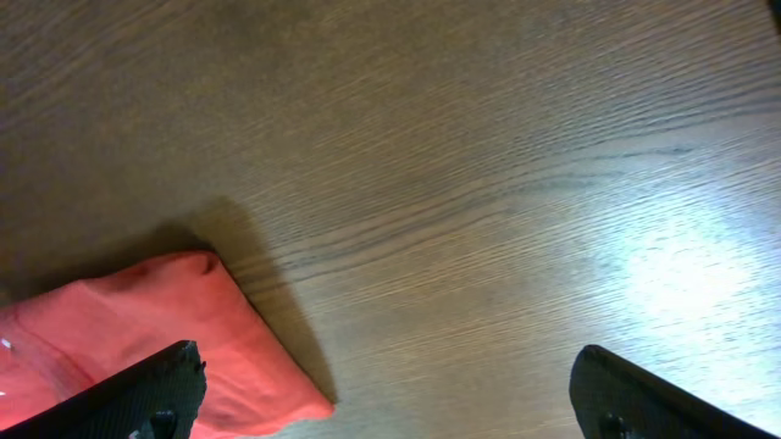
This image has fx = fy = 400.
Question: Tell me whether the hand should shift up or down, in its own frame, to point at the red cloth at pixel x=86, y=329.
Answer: down

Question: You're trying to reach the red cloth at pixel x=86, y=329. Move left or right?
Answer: left

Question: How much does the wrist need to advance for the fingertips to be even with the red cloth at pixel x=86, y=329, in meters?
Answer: 0.153

